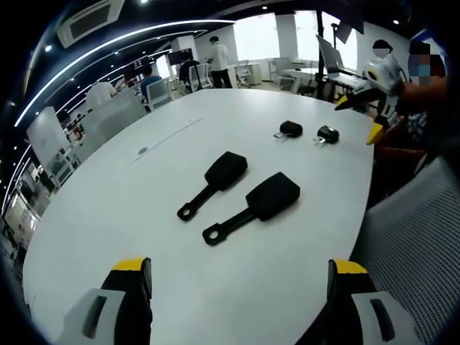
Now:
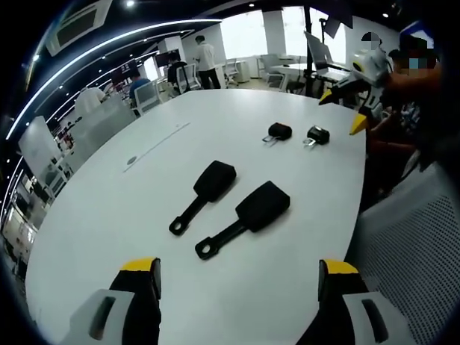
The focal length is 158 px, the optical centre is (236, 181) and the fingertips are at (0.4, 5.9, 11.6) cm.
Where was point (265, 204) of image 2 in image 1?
[275, 194]
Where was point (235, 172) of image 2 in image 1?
[246, 164]
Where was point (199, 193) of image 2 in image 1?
[210, 181]
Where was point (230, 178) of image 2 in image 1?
[241, 169]
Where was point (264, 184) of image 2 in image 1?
[275, 175]
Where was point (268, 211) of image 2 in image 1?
[278, 201]
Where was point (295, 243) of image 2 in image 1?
[303, 234]
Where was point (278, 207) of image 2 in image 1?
[288, 197]
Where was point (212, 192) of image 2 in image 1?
[223, 181]
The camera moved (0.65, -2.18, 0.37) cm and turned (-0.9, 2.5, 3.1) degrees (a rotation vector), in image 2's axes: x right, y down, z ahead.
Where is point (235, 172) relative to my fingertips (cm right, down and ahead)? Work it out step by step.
In image 1: (246, 164)
Lens distortion: small
Without the rotation = (246, 164) rotated by (0.9, -2.5, -3.1) degrees = (238, 161)
Parallax in y = 161 − 172 = -11 px
Pixels from centre = 161 − 181 = -20 px
Depth = (focal length × move down − pixels from centre × move ahead) / parallax = (158 × (-2.18) − (-20) × 0.37) / (-11) = (-344.44 − (-7.4)) / (-11) = -337.04 / (-11) = 30.6 cm
Right of the camera = (x − centre x) × depth / focal length = (235 − 236) × 30.6 / 158 = -0.2 cm
Down from the camera = (y − centre y) × depth / focal length = (172 − 181) × 30.6 / 158 = -1.7 cm
From the fingertips = (right, down, depth) − fingertips = (-0.2, -1.7, 30.6) − (0.4, 5.9, 11.6) = (-0.6, -7.6, 19.0) cm
Is that point where the fingertips would close? no
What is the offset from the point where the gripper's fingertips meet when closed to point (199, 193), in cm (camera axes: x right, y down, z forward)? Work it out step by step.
In image 1: (210, 181)
Lens distortion: small
Without the rotation = (210, 181) rotated by (0.9, -2.5, -3.1) degrees = (203, 180)
Parallax in y = 180 − 193 = -13 px
Pixels from centre = 180 − 181 = -1 px
Depth = (focal length × move down − pixels from centre × move ahead) / parallax = (158 × (-2.18) − (-1) × 0.37) / (-13) = (-344.44 − (-0.37)) / (-13) = -344.07 / (-13) = 26.5 cm
Right of the camera = (x − centre x) × depth / focal length = (199 − 236) × 26.5 / 158 = -6.2 cm
Down from the camera = (y − centre y) × depth / focal length = (193 − 181) × 26.5 / 158 = 2.0 cm
From the fingertips = (right, down, depth) − fingertips = (-6.2, 2.0, 26.5) − (0.4, 5.9, 11.6) = (-6.6, -3.9, 14.9) cm
Is that point where the fingertips would close? no
